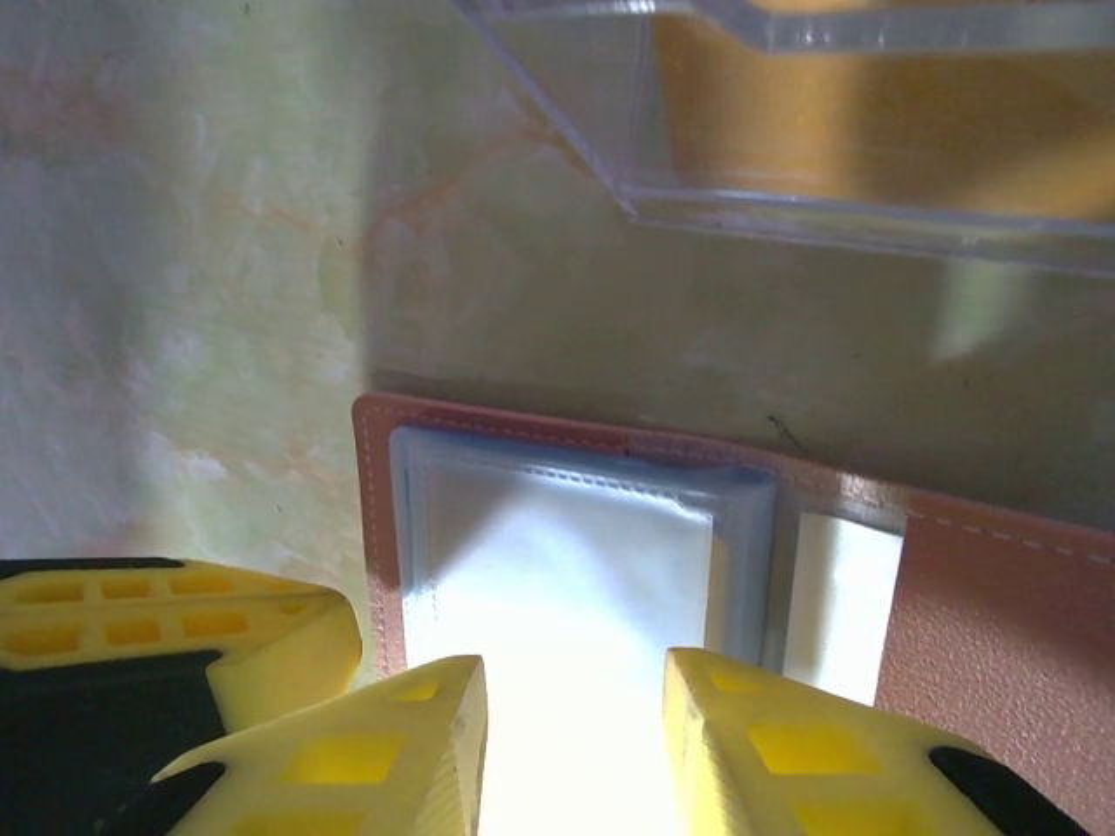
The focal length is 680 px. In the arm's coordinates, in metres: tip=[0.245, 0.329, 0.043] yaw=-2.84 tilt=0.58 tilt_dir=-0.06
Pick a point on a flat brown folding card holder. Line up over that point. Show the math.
Flat brown folding card holder: pixel (976, 594)
Spot straight below the gripper: (623, 634)
Error right in the image ≈ 0.046 m
Error up in the image ≈ 0.015 m
Image right, in the arm's axes = (cos(yaw), sin(yaw)) = (cos(-2.84), sin(-2.84)) = (-0.955, -0.297)
Image up, in the arm's axes = (-sin(yaw), cos(yaw)) = (0.297, -0.955)
Move = error right × image right + error up × image up = 0.046 × (-0.955, -0.297) + 0.015 × (0.297, -0.955) = (-0.039, -0.028) m
Goal = tip + move = (0.245, 0.329) + (-0.039, -0.028) = (0.206, 0.301) m
Distance to move = √((-0.039)² + (-0.028)²) = 0.048 m
Lined up to begin with (within 0.02 m)? 0.048 ≥ 0.02, so no
